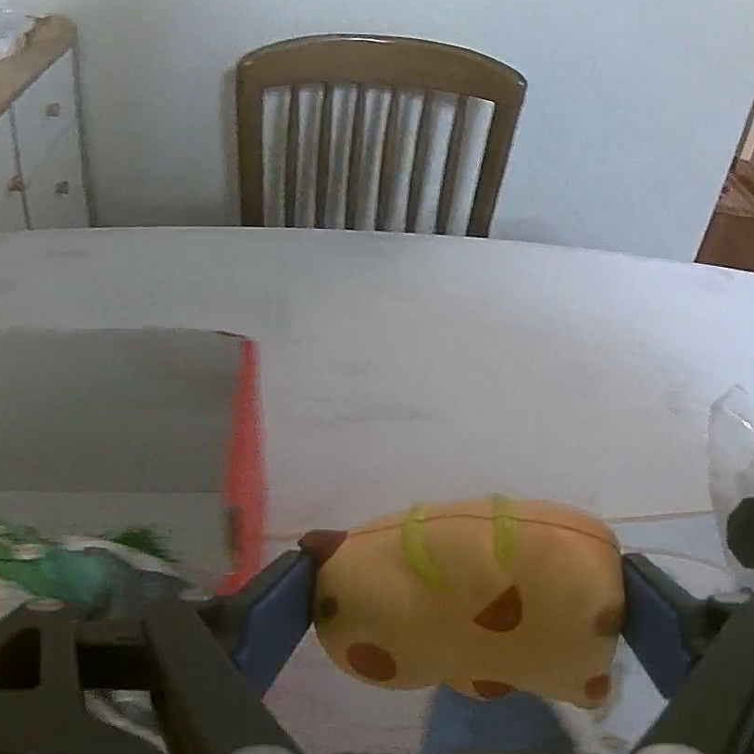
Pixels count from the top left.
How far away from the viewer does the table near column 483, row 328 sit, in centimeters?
48.4 cm
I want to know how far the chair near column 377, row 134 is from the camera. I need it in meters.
1.032 m
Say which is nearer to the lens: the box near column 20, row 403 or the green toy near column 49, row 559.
the green toy
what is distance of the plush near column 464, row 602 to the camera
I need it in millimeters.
124 mm
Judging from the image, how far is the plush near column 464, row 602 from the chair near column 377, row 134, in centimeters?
103.2 cm
